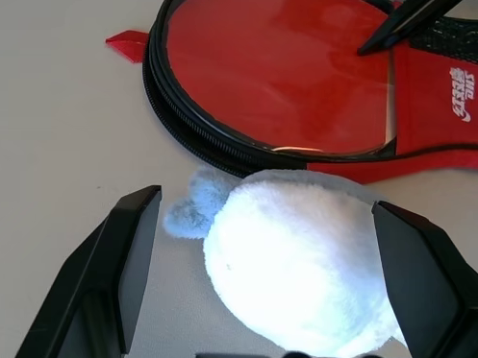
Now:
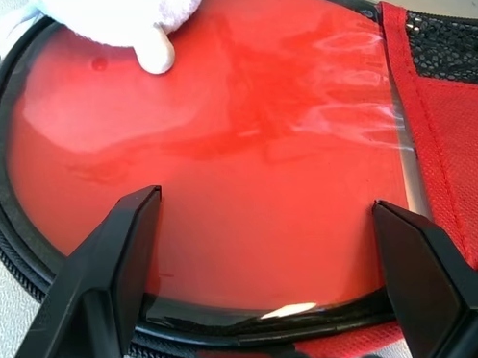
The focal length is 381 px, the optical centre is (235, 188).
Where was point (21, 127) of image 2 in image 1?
[169, 48]
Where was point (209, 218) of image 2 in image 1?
[268, 105]
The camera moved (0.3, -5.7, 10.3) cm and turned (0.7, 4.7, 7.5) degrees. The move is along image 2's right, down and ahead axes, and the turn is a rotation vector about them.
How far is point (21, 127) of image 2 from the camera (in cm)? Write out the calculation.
Same point in image 1: (169, 48)
Lens distortion: small
Corrected for the turn = (169, 48) rotated by (-0.7, -4.7, -7.5) degrees = (119, 63)
Parallax in x = 119 - 21 = 98 px
Pixels from centre = 119 - 235 = -116 px
Depth = (focal length × move right - pixels from centre × move ahead) / parallax = (381 × 0.3 - (-116) × 10.3) / 98 = (114.3 - (-1194.8)) / 98 = 1309.1 / 98 = 13.4 cm
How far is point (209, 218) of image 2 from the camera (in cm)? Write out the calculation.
Same point in image 1: (268, 105)
Lens distortion: small
Corrected for the turn = (268, 105) rotated by (-0.7, -4.7, -7.5) degrees = (226, 109)
Parallax in y = 109 - 218 = -109 px
Pixels from centre = 109 - 188 = -79 px
Depth = (focal length × move down - pixels from centre × move ahead) / parallax = (381 × (-5.7) - (-79) × 10.3) / (-109) = (-2171.7 - (-813.7)) / (-109) = -1358 / (-109) = 12.5 cm
